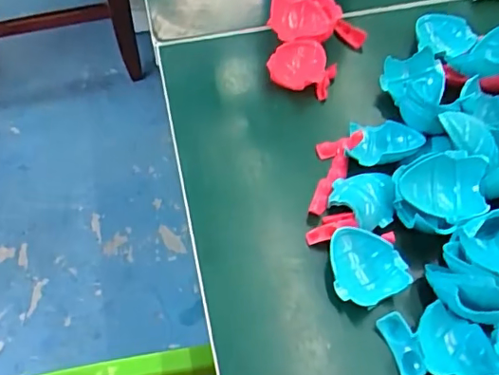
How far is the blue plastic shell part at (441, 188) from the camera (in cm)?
29.6
